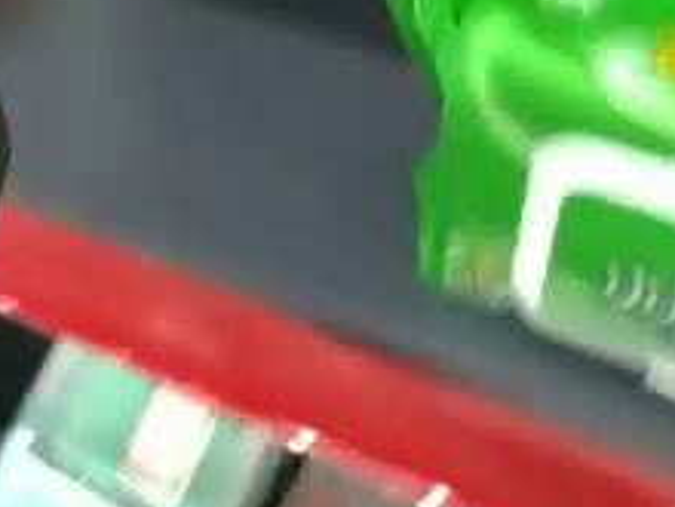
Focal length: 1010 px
Pixel column 624, row 170 sits 24.4 centimeters from the camera.
In this image, the depth of pixel column 78, row 179 is roughly 36.0 centimeters.
Along the viewing axis, pixel column 53, row 447 lies beyond pixel column 366, row 121 by 29.7 centimeters.
